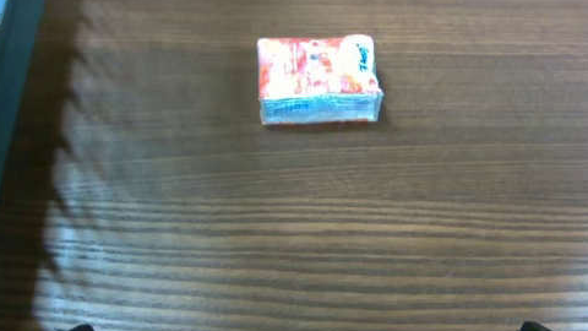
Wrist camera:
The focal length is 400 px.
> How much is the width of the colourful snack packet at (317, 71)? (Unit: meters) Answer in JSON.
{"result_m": 0.069}
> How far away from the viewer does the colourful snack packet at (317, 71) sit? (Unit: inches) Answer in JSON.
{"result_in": 9.4}
